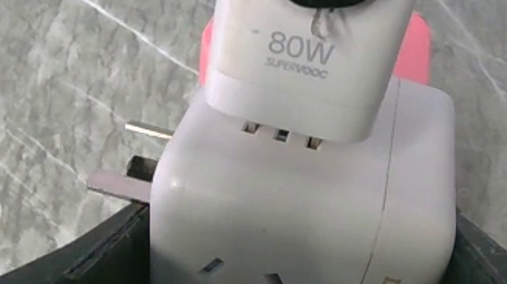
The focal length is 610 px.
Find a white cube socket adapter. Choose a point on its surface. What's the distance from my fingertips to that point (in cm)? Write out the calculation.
Where the fingertips would meet: at (296, 213), depth: about 14.9 cm
White cube socket adapter: at (300, 249), depth: about 11.0 cm
Forward = object depth - fingertip depth = 11.0 - 14.9 = -3.9 cm
Right of the fingertips: about 0.2 cm
Down from the fingertips: about 0.2 cm
Total distance = sqrt(forward^2 + right^2 + down^2) = sqrt((-3.9)^2 + 0.2^2 + 0.2^2) = 3.9 cm
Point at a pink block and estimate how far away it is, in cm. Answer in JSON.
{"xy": [418, 43], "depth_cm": 17.9}
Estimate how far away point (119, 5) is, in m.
0.323
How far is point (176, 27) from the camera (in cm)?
31.0
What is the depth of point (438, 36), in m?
0.278
